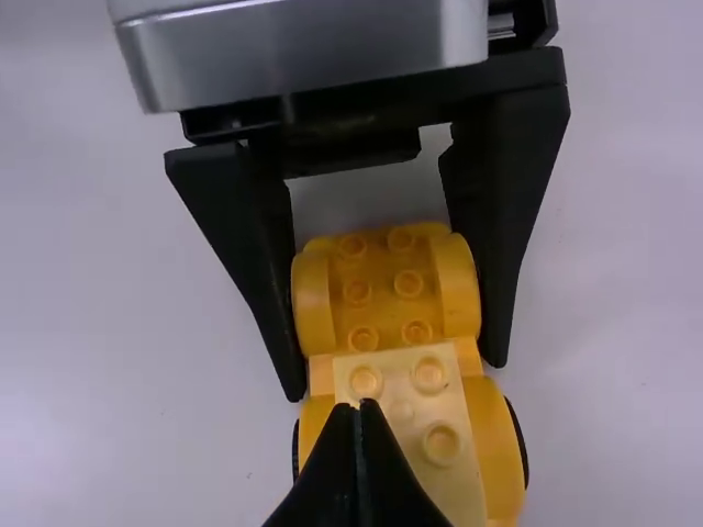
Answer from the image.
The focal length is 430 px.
Of pixel (637,272) and pixel (69,264), the more distant from the viewpoint is pixel (69,264).
The z-distance from the camera to pixel (112,284) is 7 inches.
From the camera's viewpoint, the farther of pixel (75,350) and pixel (276,122) is pixel (75,350).
